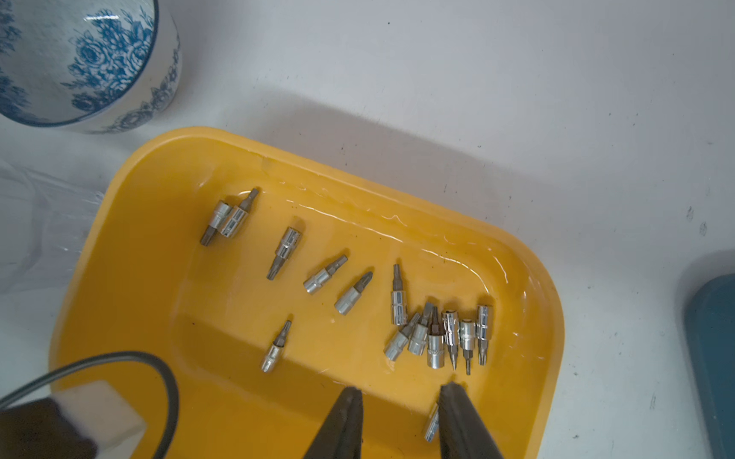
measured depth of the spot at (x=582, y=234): 21 centimeters
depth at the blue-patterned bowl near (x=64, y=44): 21 centimeters
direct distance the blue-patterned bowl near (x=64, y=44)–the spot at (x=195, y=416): 26 centimeters
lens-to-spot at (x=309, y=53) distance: 22 centimeters
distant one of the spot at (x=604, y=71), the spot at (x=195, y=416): the spot at (x=604, y=71)
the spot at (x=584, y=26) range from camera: 22 centimeters
